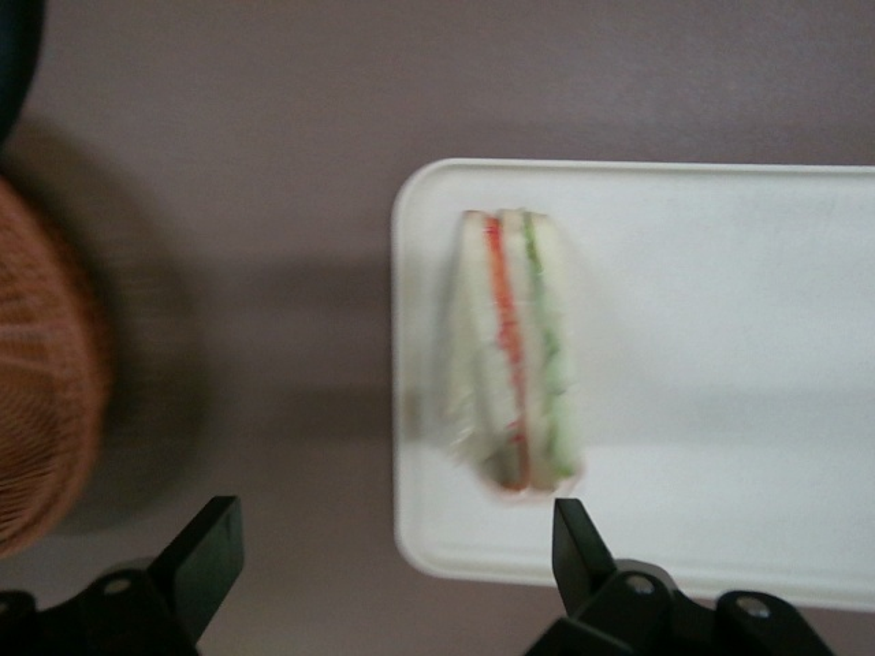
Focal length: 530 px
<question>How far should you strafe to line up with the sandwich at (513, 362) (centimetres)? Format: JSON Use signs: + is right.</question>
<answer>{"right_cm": 4.6}</answer>
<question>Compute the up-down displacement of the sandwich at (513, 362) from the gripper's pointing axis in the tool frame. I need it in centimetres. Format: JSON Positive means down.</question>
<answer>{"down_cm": -2.5}</answer>
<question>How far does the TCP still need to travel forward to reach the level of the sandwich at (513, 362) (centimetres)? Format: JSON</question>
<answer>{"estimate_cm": 8.8}</answer>
